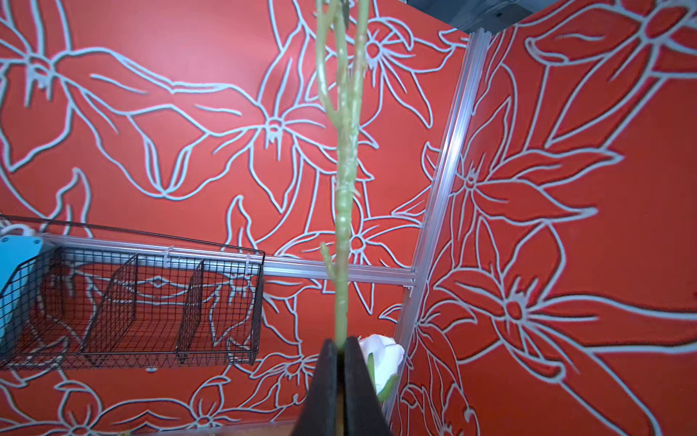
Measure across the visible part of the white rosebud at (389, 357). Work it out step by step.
Physical span ~ 3.6 cm
Edge pixels: (373, 364), (404, 352)
Span in the image = sqrt((404 - 373)**2 + (364 - 352)**2) = 33 px
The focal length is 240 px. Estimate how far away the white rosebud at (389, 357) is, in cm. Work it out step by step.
Distance = focal length * physical span / span in the image = 240 * 3.6 / 33 = 26.2 cm
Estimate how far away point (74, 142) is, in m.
0.410
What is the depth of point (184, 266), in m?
0.466
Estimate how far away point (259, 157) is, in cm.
48.7
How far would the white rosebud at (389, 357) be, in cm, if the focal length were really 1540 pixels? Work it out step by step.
Distance = focal length * physical span / span in the image = 1540 * 3.6 / 33 = 168.0 cm
